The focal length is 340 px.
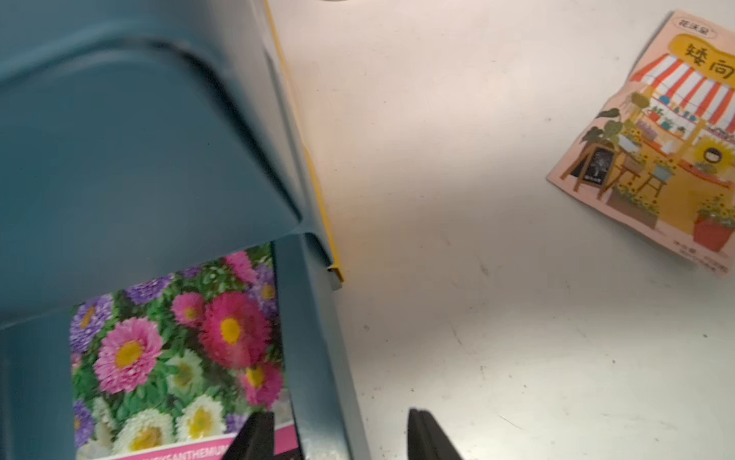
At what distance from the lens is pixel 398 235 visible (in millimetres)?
257

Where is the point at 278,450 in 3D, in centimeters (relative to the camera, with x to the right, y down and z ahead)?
(-4.1, 9.2, 15.0)

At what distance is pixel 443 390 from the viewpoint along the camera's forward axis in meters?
0.229

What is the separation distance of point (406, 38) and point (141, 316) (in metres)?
0.280

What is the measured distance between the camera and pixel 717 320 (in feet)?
0.784

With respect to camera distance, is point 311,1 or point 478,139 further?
point 311,1

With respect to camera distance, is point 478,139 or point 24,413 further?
point 478,139

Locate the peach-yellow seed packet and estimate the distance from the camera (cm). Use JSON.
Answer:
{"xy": [687, 143], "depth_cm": 27.2}

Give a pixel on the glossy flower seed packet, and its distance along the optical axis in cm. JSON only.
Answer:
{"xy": [174, 364], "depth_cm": 15.8}

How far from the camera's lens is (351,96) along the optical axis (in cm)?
28.9

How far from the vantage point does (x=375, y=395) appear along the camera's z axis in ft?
0.751

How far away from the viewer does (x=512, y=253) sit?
0.828 ft

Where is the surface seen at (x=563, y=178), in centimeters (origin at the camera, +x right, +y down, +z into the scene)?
(14.1, -3.5, 26.6)

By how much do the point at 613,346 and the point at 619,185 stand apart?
10.5cm

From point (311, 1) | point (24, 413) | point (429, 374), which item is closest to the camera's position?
point (24, 413)

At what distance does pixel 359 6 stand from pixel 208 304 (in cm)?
27.8

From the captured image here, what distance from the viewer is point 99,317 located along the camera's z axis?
163mm

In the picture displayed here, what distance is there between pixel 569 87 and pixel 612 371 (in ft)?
0.640

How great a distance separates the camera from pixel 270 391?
0.511 ft
